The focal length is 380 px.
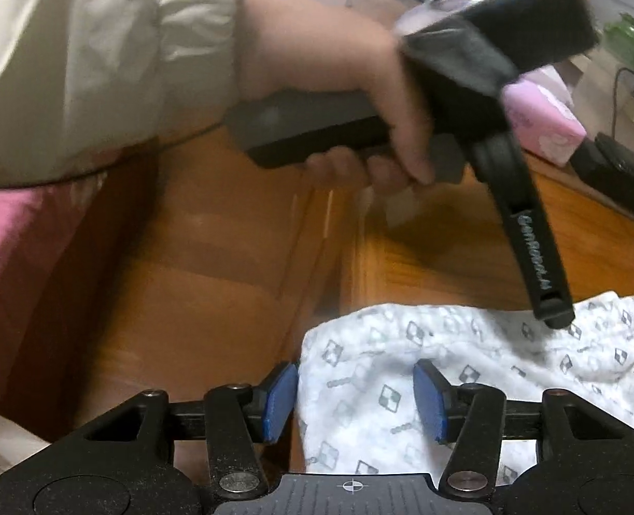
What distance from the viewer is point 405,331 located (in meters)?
0.17

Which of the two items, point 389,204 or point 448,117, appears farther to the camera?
point 389,204

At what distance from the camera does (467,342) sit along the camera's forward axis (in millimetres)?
177

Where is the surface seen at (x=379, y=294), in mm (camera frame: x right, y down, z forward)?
(33, 19, 204)

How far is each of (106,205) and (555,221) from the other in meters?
1.01

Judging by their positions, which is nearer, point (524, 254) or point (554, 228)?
point (524, 254)

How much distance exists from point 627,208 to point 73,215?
1.01 metres

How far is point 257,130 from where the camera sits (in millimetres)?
198

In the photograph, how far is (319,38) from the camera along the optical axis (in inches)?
6.05

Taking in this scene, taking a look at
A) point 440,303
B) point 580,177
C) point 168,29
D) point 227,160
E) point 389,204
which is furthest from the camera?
point 227,160

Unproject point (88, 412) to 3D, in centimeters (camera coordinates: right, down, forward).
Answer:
(-57.4, 37.0, 78.6)

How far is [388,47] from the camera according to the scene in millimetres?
146

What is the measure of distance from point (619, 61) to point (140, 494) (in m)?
0.63

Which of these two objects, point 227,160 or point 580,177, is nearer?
point 580,177

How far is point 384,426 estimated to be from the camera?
0.487ft

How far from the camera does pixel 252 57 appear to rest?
0.17 m

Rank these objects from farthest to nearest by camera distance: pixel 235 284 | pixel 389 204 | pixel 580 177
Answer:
pixel 235 284, pixel 580 177, pixel 389 204

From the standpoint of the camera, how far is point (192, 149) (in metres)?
1.50

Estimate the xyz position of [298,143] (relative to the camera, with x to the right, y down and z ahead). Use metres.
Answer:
(-0.010, -0.060, 0.198)

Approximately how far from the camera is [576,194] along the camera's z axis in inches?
13.87

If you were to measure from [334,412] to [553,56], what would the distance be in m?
0.17

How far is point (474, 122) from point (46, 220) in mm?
761
